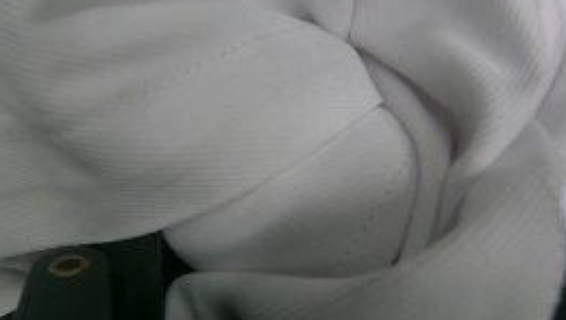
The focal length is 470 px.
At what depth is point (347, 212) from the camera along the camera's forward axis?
8.9 centimetres

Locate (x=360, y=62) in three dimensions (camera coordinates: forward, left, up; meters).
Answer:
(0.100, -0.015, 0.020)

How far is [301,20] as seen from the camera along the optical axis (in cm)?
9.8

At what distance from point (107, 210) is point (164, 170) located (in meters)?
0.015

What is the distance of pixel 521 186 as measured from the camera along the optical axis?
0.265 ft

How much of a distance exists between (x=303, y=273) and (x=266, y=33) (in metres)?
0.046

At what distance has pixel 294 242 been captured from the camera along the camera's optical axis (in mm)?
88

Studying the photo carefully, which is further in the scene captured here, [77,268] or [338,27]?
[338,27]

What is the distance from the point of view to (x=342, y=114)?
0.301 ft

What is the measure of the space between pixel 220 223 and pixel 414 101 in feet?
0.150

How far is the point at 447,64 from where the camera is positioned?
0.094 m

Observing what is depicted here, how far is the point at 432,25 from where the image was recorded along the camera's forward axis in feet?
0.317

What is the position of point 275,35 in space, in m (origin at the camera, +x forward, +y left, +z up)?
(0.092, 0.002, 0.024)

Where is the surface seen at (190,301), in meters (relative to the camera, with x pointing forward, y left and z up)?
(0.083, 0.017, -0.025)

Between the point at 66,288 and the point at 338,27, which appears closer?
the point at 66,288

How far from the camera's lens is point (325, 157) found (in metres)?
0.089

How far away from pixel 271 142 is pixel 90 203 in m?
0.037

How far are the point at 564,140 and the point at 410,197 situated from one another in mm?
42

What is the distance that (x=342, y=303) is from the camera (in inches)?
2.80

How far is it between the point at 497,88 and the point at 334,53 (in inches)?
1.19
